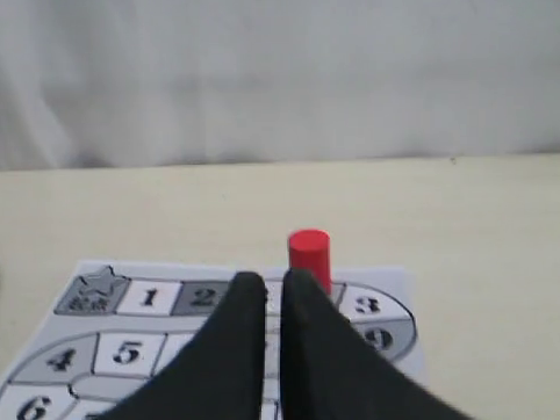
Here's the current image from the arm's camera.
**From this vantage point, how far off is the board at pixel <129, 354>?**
427 millimeters

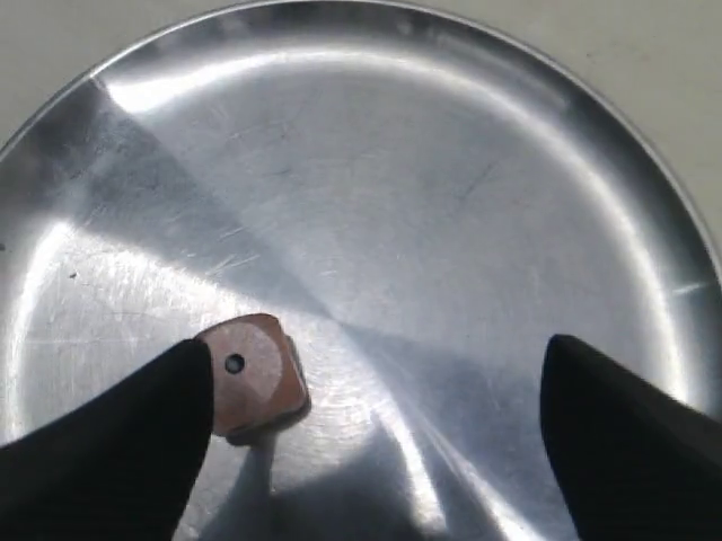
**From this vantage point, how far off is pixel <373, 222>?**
205 millimeters

